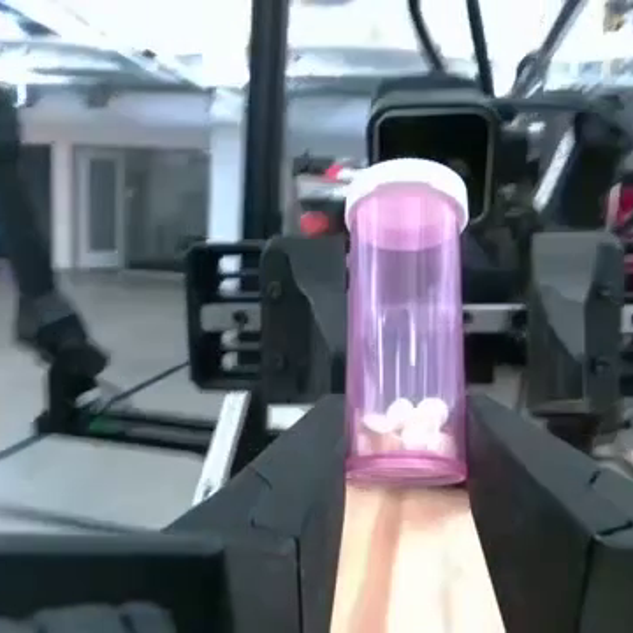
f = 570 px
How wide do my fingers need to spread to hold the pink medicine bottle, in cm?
2.2 cm
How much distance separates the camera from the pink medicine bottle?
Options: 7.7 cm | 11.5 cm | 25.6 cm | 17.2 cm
11.5 cm
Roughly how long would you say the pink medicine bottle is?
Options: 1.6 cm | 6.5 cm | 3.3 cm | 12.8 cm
6.5 cm
